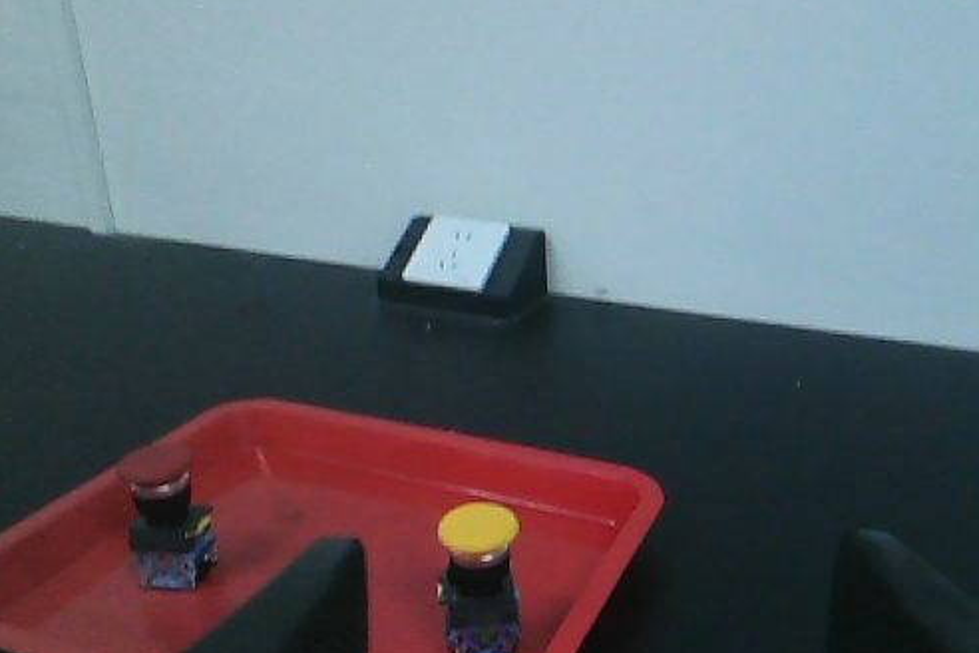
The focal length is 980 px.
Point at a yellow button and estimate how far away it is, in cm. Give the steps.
Pixel: (478, 526)
Endpoints: (438, 528), (518, 528)
Apparent span = 518 - 438 = 80 px
Actual span: about 3.9 cm
Depth = focal length * actual span / apparent span = 980 * 3.9 / 80 = 47.8 cm
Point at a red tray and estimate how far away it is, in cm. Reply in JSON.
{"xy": [293, 472], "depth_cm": 67.1}
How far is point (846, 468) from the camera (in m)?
0.687
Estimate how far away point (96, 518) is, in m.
0.588
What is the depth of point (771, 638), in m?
0.517
